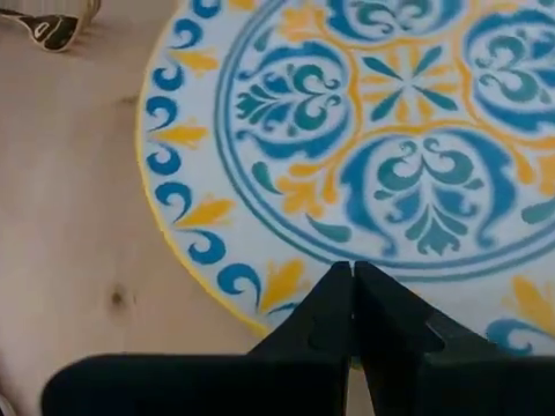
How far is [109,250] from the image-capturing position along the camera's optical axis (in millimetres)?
140

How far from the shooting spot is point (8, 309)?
0.457 ft

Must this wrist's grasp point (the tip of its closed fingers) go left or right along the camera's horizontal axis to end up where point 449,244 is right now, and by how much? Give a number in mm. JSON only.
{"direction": "right", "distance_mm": 29}

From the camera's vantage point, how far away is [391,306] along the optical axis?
73 millimetres

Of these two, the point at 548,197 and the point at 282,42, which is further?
the point at 282,42

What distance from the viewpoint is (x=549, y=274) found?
9.4cm

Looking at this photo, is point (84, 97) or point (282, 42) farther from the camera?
point (84, 97)

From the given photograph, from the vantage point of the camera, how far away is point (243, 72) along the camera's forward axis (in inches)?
5.68

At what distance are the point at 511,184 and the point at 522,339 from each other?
1.78 inches

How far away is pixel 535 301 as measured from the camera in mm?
92

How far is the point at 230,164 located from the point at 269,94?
31 mm

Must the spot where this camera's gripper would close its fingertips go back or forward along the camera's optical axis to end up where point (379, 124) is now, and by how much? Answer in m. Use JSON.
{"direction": "forward", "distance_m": 0.019}

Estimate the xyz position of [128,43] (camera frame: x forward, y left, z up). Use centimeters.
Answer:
(19.1, 7.2, 8.1)

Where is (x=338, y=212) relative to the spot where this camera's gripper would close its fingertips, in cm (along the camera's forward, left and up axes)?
(1.0, 0.2, 1.8)

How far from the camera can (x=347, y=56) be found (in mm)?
138

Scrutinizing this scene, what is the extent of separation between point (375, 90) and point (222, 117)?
0.056m

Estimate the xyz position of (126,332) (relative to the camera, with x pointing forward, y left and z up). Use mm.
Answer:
(125, 48, -40)

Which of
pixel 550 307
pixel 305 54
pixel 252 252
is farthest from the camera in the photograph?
pixel 305 54

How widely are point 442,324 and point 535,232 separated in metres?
0.057

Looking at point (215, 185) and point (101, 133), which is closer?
point (215, 185)

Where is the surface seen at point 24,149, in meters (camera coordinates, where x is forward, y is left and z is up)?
(0.174, 0.109, 0.025)

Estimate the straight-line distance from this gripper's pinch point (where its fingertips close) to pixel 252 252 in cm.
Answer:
3.1

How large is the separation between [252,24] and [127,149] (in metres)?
0.071

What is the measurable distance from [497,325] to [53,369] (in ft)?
0.441

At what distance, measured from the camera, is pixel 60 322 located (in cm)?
13.2

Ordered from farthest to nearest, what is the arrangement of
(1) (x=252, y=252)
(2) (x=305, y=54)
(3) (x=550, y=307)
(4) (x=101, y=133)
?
(4) (x=101, y=133), (2) (x=305, y=54), (1) (x=252, y=252), (3) (x=550, y=307)

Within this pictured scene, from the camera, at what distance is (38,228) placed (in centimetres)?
15.2
